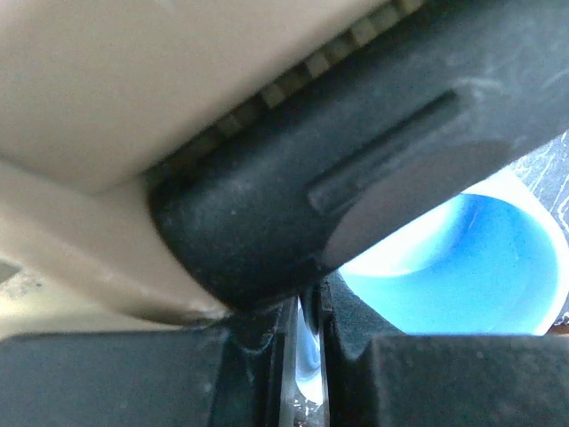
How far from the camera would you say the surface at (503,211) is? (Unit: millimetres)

146 millimetres

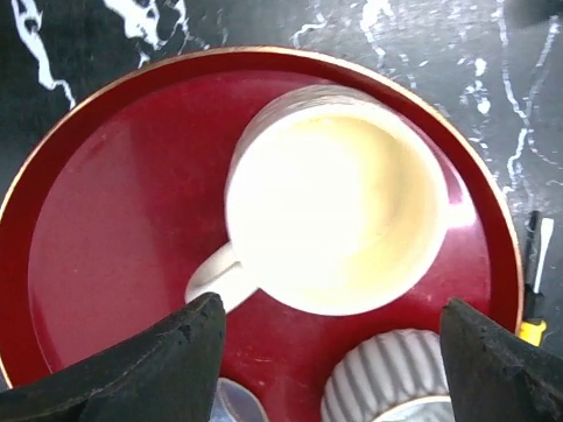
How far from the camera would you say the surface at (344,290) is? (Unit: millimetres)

219 millimetres

